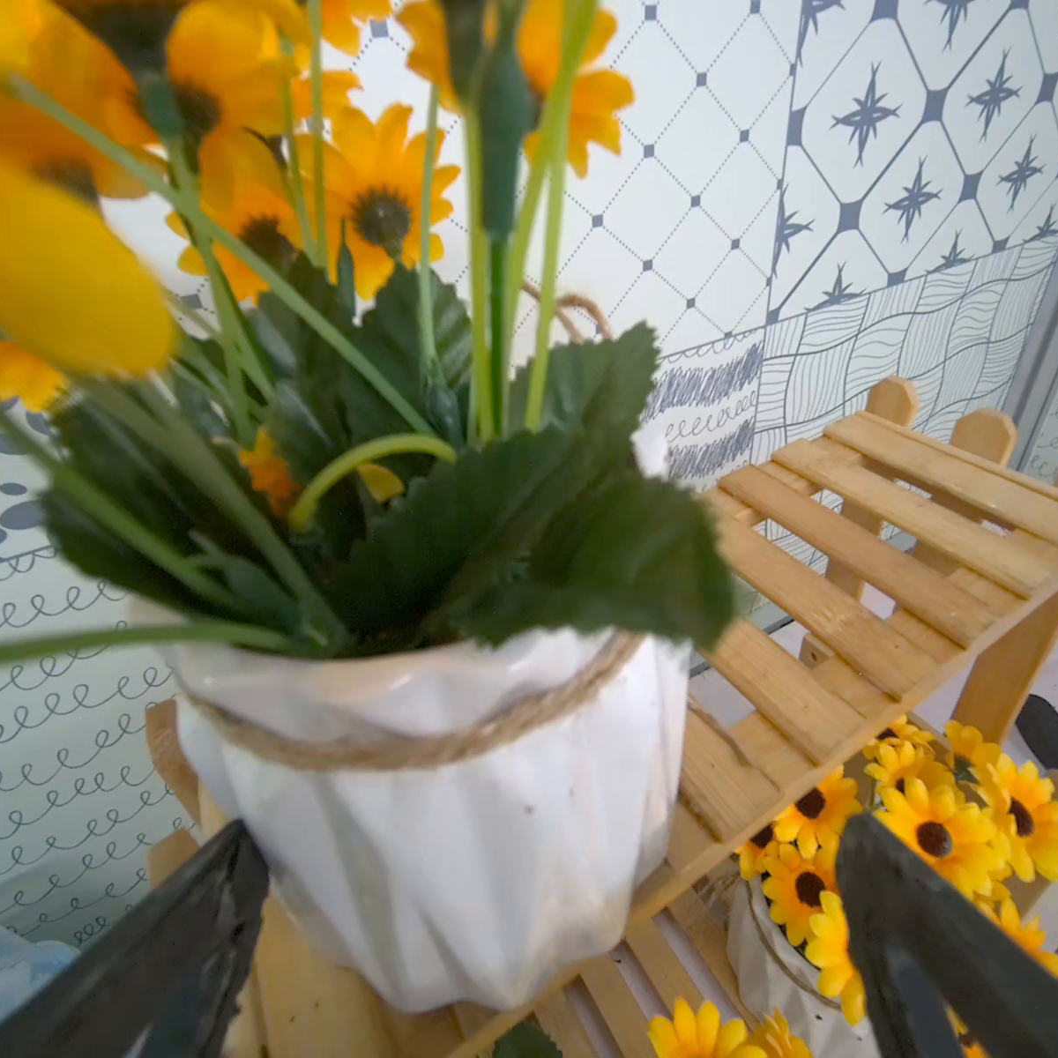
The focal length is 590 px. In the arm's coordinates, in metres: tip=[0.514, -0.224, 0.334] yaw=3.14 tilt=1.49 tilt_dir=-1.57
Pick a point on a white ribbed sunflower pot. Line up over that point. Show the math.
White ribbed sunflower pot: pixel (765, 945)
Where the gripper would land: (564, 927)
Gap right in the picture ≈ 0.081 m
Gap up in the picture ≈ 0.084 m (measured parallel to the ground, though from here the point appears below the landing spot)
Picture right, in the arm's axes = (cos(yaw), sin(yaw)) = (cos(3.14), sin(3.14)) = (-1.000, 0.002)
Picture up, in the arm's axes = (-sin(yaw), cos(yaw)) = (-0.002, -1.000)
Move = gap right · picture right + gap up · picture up = 0.081 · (-1.000, 0.002) + 0.084 · (-0.002, -1.000) = (-0.081, -0.084) m
Goal = tip + move = (0.514, -0.224) + (-0.081, -0.084) = (0.433, -0.308) m
Distance to move = √((-0.081)² + (-0.084)²) = 0.117 m
Lined up already (within 0.02 m)? 0.117 ≥ 0.02, so no
